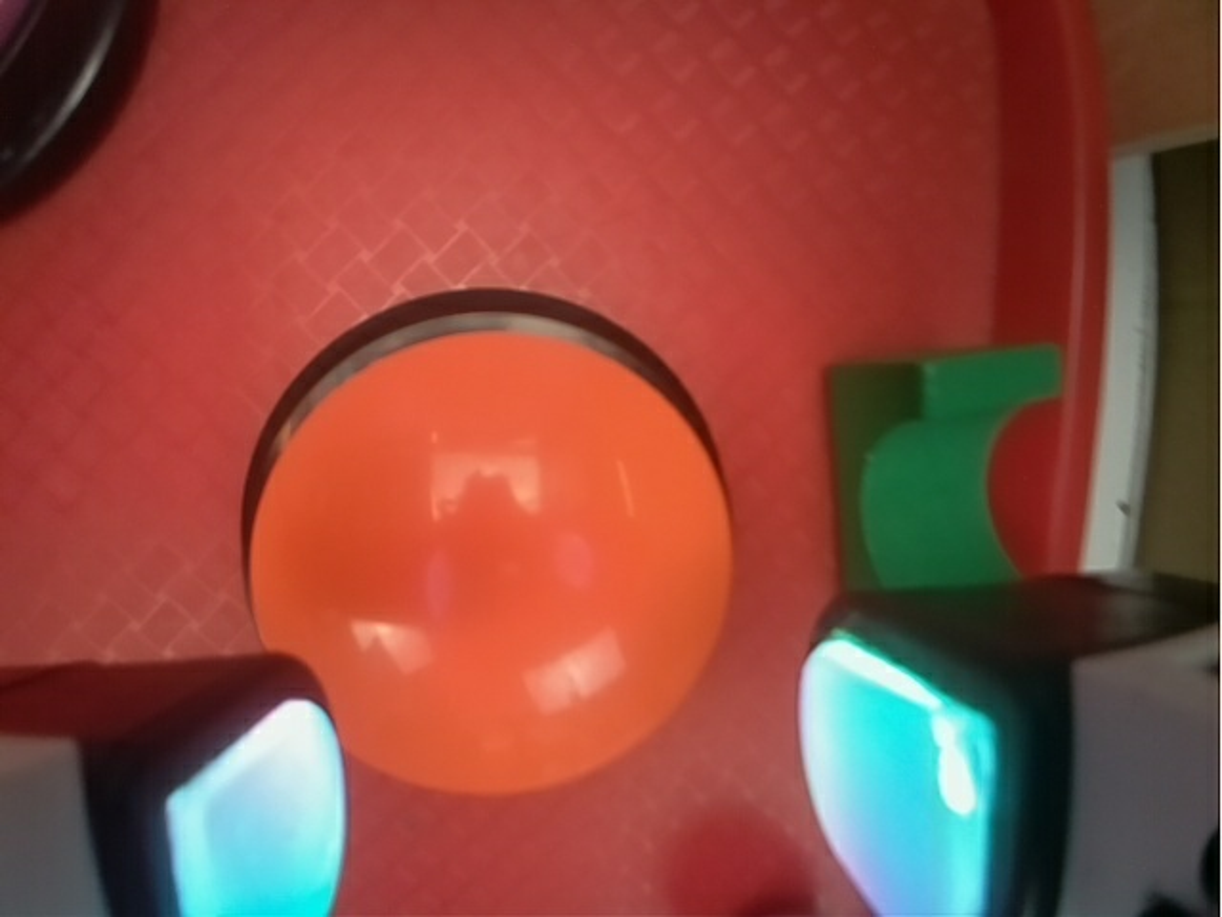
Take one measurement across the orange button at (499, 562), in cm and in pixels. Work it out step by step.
Real size ≈ 7.2 cm
Edges: (355, 377), (638, 740)
Size in the image = √((638 − 355)² + (740 − 377)²) = 460 px
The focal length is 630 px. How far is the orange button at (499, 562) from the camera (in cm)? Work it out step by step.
Distance from the camera = focal length × real size / size in the image = 630 × 7.2 / 460 = 9.9 cm
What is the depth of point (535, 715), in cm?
9.8
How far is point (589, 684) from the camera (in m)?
0.099
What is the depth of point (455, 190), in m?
0.118
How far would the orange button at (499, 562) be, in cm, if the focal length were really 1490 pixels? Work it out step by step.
Distance from the camera = focal length × real size / size in the image = 1490 × 7.2 / 460 = 23.3 cm
